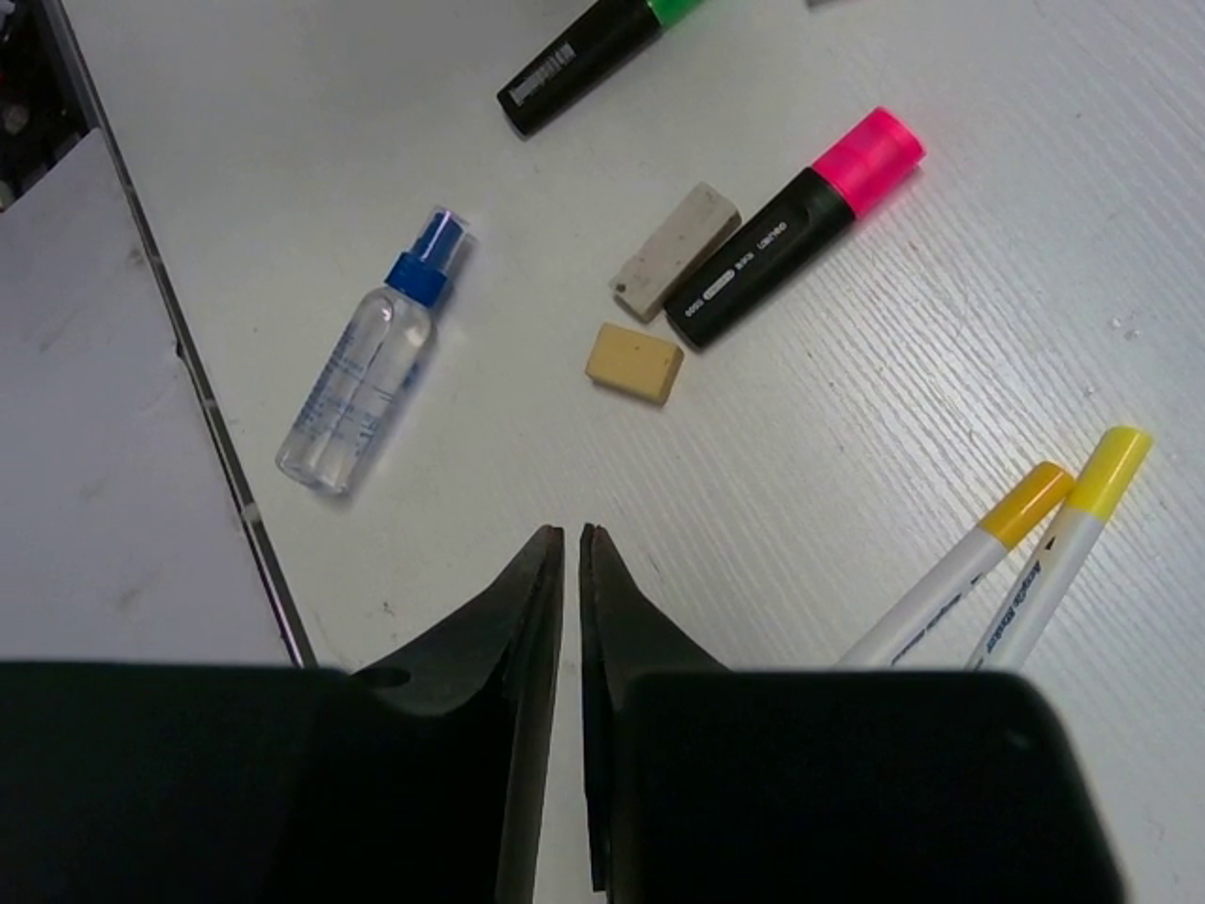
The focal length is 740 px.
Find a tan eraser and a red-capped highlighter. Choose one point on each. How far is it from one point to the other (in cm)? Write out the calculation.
Tan eraser: at (633, 362), depth: about 28.1 cm
Red-capped highlighter: at (859, 170), depth: about 26.0 cm
Offset in the image plane: about 10.3 cm
Depth offset = 28.1 - 26.0 = 2.1 cm
Total distance = sqrt(offset in the image plane^2 + depth offset^2) = sqrt(10.3^2 + 2.1^2) = 10.5 cm
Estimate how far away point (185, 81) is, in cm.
40.9
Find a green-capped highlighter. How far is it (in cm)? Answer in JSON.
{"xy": [612, 29], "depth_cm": 30.3}
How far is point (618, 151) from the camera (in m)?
0.310
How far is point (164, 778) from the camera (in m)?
0.031
